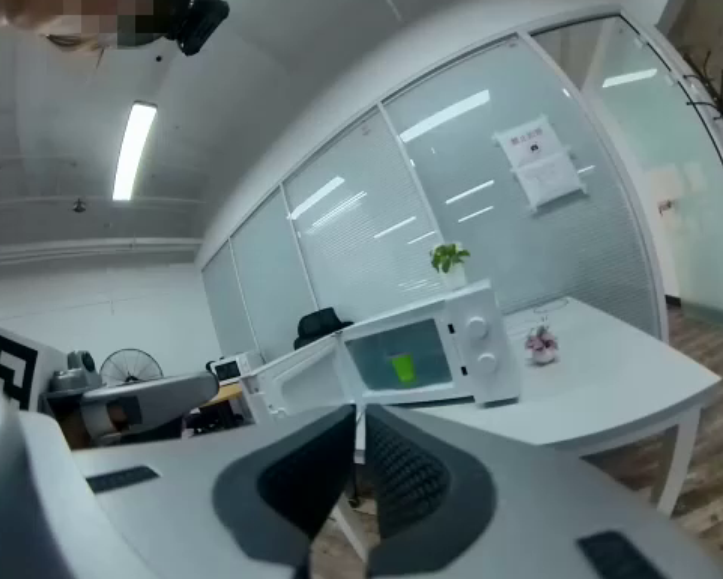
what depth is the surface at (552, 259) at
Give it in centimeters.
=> 95.5 cm.
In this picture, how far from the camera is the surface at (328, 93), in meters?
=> 1.505 m.
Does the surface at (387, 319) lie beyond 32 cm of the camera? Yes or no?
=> Yes.
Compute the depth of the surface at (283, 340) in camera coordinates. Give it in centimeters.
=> 207.0 cm.
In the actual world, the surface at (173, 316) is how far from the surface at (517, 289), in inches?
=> 145.9 in.
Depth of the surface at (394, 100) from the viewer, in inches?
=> 49.9 in.
